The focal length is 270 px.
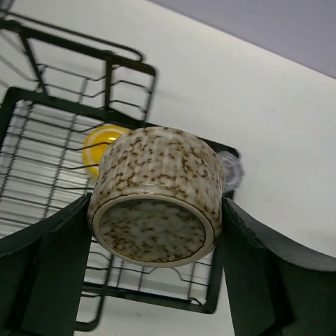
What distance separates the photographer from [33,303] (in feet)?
0.251

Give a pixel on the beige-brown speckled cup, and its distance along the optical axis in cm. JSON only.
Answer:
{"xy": [155, 196], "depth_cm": 10.9}

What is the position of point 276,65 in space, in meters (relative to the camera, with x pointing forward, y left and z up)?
(0.649, -0.259, 0.246)

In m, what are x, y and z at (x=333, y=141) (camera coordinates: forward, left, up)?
(0.646, -0.393, 0.062)

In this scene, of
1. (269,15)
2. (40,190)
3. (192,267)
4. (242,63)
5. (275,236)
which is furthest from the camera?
(242,63)

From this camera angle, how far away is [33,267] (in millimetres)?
77

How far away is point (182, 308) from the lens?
0.438m

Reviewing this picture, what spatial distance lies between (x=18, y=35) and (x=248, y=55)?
1.662 ft

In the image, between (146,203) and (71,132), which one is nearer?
(146,203)

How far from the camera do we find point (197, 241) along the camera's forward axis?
0.130m

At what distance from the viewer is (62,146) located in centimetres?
48.9

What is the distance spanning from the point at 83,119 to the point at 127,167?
41.9cm

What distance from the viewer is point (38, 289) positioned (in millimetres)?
80

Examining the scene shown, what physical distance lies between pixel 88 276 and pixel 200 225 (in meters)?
0.395

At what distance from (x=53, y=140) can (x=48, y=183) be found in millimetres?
77

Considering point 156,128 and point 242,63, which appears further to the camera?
point 242,63

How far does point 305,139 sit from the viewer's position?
627 mm

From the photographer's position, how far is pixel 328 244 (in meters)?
0.589
